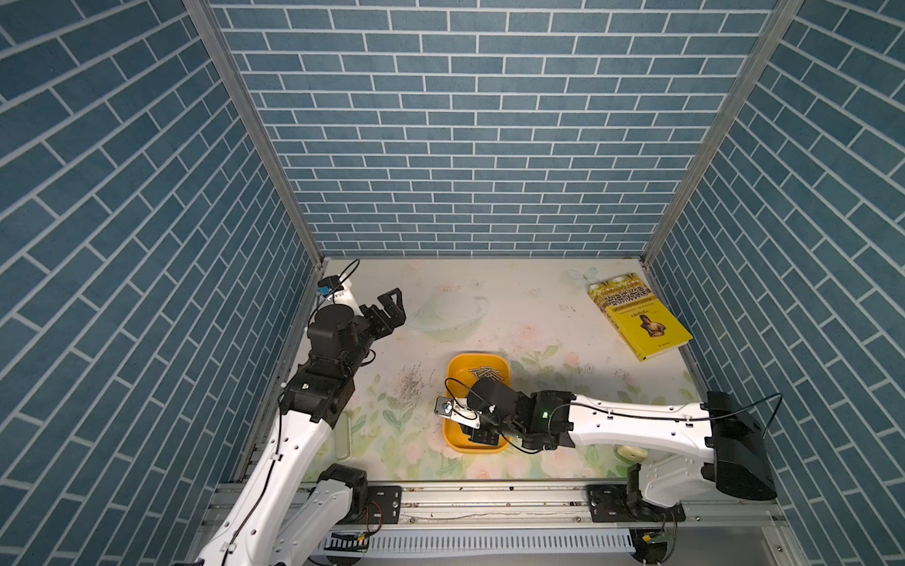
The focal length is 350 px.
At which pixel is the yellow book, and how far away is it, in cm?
(650, 330), 100.6 cm
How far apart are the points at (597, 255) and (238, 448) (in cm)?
123.3
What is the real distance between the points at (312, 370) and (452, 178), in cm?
69.2
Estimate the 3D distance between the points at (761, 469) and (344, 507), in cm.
63.6
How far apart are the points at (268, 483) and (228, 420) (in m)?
0.505
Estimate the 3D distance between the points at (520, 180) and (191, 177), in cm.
79.3
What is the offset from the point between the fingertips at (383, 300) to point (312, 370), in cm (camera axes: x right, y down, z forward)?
-6.5, 10.4, -18.9
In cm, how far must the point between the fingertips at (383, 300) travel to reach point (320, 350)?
22.9
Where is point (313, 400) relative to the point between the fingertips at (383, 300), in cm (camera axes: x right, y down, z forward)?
-4.0, 13.4, -24.0
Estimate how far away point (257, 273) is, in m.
0.920
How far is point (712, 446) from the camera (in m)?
0.423
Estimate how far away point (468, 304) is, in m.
1.102
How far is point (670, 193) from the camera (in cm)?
107.5
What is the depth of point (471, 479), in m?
0.794
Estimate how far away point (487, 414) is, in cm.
55.8
